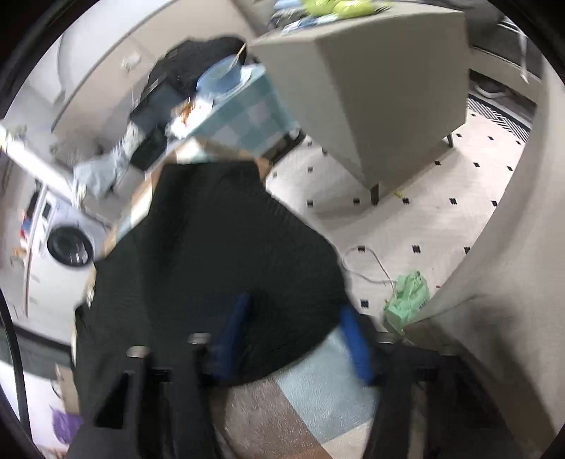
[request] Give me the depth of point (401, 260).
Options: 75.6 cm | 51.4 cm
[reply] 51.4 cm
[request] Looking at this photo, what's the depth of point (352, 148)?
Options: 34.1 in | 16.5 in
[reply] 16.5 in
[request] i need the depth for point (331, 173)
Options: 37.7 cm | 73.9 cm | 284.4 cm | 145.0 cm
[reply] 73.9 cm
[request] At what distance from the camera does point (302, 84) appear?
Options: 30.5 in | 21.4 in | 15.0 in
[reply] 15.0 in
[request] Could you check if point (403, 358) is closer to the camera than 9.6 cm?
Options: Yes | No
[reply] Yes
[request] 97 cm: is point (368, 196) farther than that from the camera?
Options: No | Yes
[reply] No
